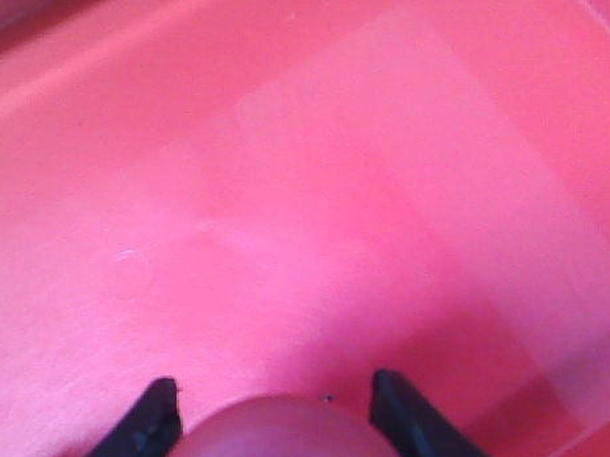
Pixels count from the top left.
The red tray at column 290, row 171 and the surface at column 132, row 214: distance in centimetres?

5.3 cm.

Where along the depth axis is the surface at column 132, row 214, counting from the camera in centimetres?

20.9 cm.

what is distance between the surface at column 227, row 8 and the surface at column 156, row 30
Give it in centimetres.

2.7 cm.

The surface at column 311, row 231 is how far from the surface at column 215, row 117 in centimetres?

5.3 cm.

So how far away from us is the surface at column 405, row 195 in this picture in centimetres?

20.4 cm.

